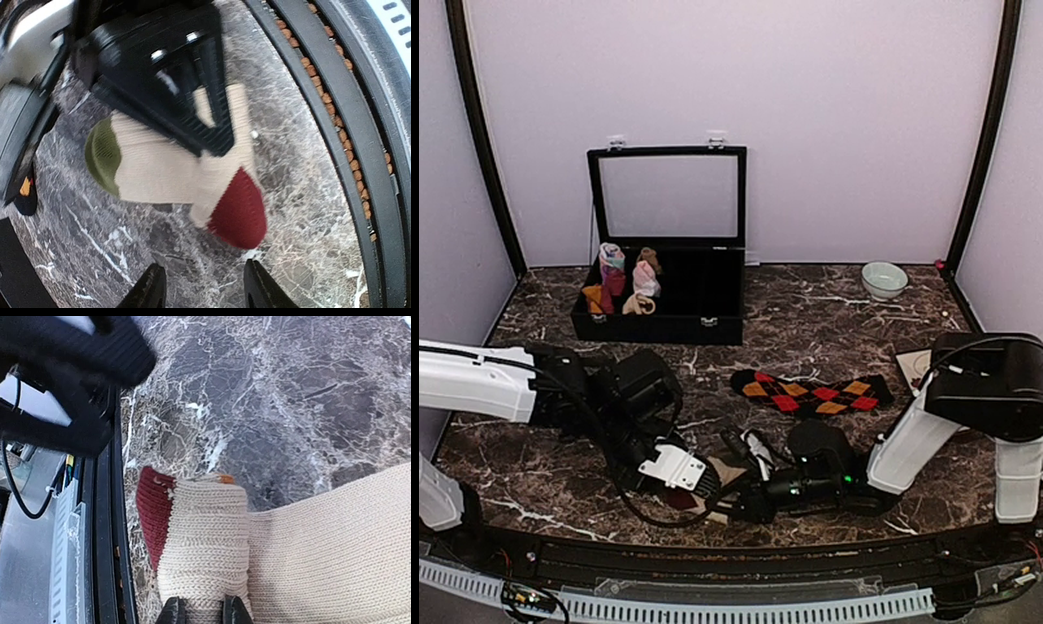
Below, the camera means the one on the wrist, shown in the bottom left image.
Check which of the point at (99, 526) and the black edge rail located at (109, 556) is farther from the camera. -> point at (99, 526)
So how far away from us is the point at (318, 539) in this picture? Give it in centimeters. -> 9
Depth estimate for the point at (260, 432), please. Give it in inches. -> 6
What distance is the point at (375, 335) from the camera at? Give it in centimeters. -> 11
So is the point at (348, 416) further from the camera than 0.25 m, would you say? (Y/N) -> N
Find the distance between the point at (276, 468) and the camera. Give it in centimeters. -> 13
